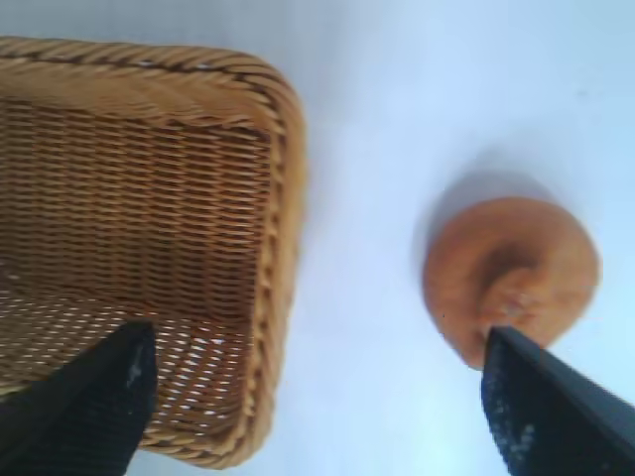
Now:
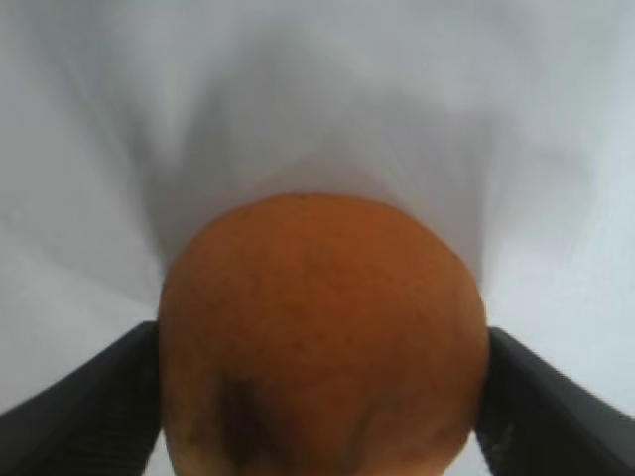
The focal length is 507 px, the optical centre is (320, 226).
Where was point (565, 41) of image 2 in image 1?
out of view
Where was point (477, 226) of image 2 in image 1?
[598, 235]
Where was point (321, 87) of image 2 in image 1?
[534, 156]
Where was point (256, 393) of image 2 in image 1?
[515, 256]
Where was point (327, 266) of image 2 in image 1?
[544, 219]
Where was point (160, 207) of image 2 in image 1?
[434, 200]
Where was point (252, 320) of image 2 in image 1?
[513, 231]
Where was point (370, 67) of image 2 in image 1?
[560, 152]
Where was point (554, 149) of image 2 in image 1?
out of view
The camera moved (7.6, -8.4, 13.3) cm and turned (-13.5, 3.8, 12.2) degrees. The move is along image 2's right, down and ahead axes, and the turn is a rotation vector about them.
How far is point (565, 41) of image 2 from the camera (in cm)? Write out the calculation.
Same point in image 1: out of view, so can't triangulate
Depth by eye ≈ 10.7 cm
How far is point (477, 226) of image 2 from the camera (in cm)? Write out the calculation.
Same point in image 1: (598, 235)
Lens distortion: small
Without the rotation = (598, 235) rotated by (13.5, -3.8, -12.2) degrees = (548, 60)
Parallax in y = 60 − 226 = -166 px
Pixels from centre = 60 − 226 = -166 px
Depth = (focal length × move down − pixels from centre × move ahead) / parallax = (507 × (-8.4) − (-166) × 13.3) / (-166) = (-4258.8 − (-2207.8)) / (-166) = -2051 / (-166) = 12.4 cm
